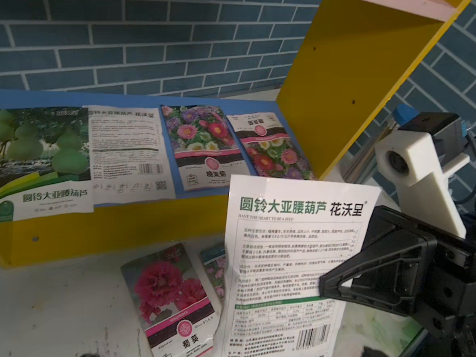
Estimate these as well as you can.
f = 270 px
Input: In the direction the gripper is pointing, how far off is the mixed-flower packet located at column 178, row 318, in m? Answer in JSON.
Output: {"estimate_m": 0.25}
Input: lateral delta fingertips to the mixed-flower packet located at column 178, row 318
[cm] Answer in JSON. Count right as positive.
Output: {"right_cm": -8}
